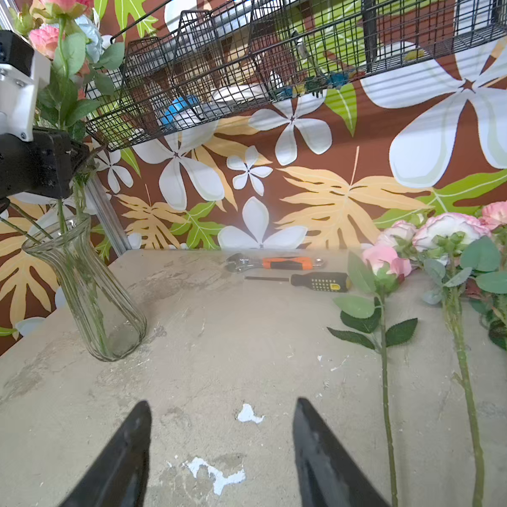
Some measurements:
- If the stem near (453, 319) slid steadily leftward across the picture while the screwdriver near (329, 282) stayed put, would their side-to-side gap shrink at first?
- Yes
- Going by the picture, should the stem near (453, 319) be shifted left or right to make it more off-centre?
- Right
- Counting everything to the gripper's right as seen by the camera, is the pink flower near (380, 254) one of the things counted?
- Yes
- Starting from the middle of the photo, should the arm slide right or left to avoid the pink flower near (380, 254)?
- Left
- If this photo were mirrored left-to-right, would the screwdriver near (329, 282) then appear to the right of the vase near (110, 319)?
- No
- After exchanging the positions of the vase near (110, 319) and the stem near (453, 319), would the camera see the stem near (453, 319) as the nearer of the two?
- No
